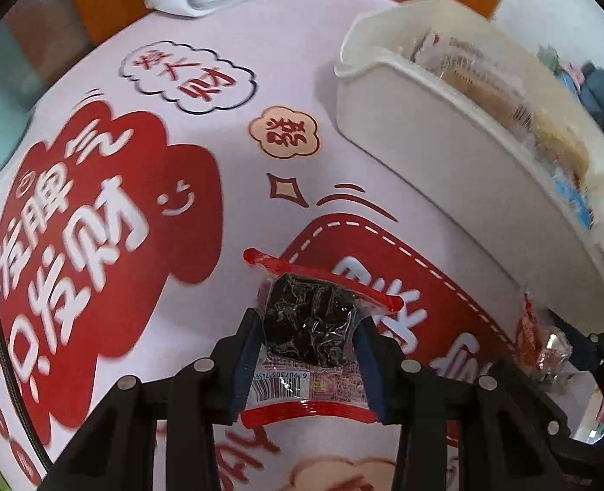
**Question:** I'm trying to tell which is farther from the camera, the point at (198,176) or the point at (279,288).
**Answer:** The point at (198,176).

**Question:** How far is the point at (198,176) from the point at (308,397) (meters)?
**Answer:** 0.154 meters.

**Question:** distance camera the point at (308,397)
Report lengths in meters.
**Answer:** 0.097 meters.

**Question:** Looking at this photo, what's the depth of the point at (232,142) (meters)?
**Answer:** 0.183 meters.

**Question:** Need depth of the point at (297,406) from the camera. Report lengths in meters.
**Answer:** 0.096 meters.

